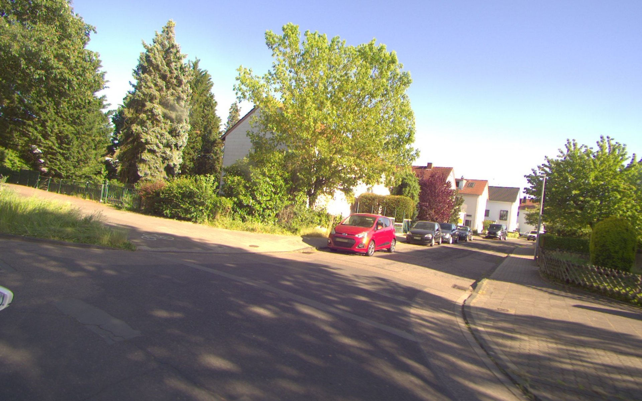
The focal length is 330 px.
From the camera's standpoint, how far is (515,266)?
1429 cm

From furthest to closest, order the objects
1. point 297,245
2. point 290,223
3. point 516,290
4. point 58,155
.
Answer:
1. point 58,155
2. point 290,223
3. point 297,245
4. point 516,290

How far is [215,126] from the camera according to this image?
134ft

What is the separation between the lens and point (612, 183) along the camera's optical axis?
19649 millimetres

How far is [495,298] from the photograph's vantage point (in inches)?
303

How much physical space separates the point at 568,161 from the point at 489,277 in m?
15.5

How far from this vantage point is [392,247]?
45.4 feet

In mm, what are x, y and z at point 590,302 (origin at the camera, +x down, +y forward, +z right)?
(2103, 7759, 6295)

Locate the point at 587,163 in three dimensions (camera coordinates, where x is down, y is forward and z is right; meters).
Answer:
(-2.78, 20.84, 16.74)

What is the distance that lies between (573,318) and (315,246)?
819cm

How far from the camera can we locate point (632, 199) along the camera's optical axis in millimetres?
18675

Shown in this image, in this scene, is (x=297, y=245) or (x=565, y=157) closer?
(x=297, y=245)

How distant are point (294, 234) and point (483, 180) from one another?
176 feet

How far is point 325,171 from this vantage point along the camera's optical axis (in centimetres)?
1538

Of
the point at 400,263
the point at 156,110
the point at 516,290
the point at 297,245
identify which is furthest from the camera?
the point at 156,110

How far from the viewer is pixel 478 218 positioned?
56726mm

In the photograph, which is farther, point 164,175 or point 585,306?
point 164,175

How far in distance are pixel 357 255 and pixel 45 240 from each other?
894 centimetres

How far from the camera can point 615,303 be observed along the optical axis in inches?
304

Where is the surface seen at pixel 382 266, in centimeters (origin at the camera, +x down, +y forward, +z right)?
(167, 1003, 183)

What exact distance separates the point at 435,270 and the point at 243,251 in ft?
20.3

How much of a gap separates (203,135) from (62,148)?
17.9 m

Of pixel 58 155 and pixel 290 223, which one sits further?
pixel 58 155
